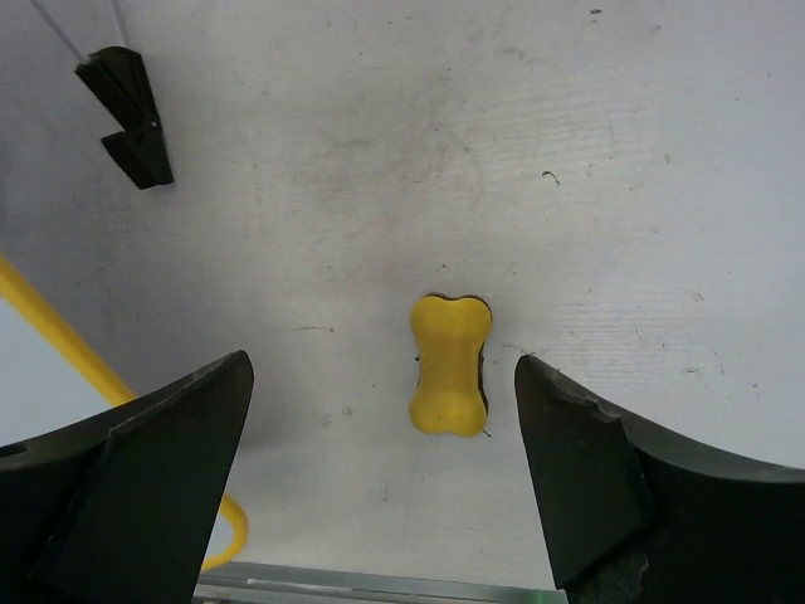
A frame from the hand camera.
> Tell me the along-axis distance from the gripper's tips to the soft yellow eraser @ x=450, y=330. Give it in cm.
Around 6.4 centimeters to go.
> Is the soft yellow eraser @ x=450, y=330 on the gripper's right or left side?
Right.
